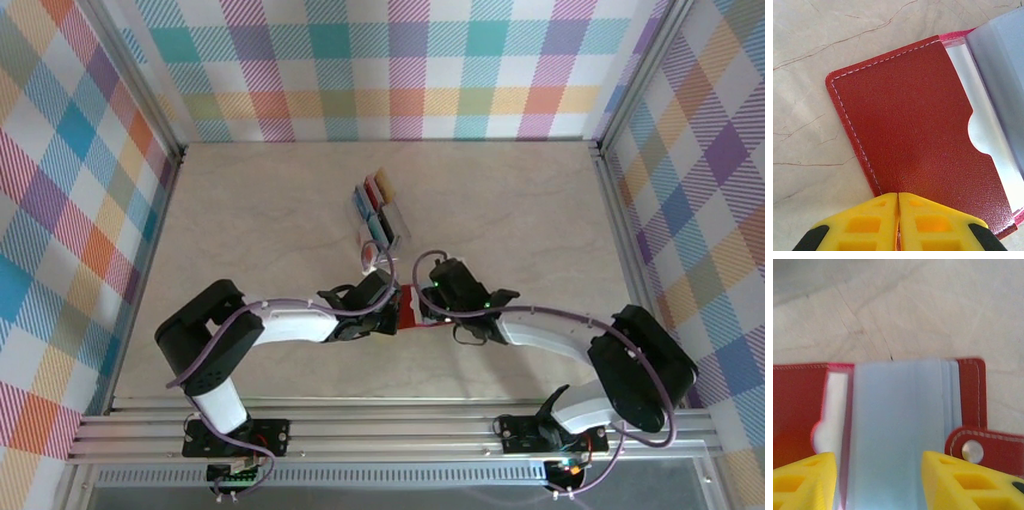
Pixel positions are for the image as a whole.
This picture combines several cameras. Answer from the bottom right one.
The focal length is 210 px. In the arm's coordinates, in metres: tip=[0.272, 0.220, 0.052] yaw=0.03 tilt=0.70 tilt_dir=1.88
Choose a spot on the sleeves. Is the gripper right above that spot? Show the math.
Sleeves: pixel (895, 426)
Where the gripper would land: (891, 452)
Offset right in the image ≈ 0.002 m
Offset up in the image ≈ 0.016 m
Image right, in the arm's axes = (cos(yaw), sin(yaw)) = (cos(0.03), sin(0.03)) = (1.000, 0.030)
Image up, in the arm's axes = (-sin(yaw), cos(yaw)) = (-0.030, 1.000)
Move = offset right * image right + offset up * image up = 0.002 * (1.000, 0.030) + 0.016 * (-0.030, 1.000) = (0.002, 0.016) m
Goal = tip + move = (0.272, 0.220) + (0.002, 0.016) = (0.274, 0.236) m
Length of the move = sqrt(0.002^2 + 0.016^2) = 0.016 m
Lined up (within 0.02 m)? 0.016 < 0.02, so yes
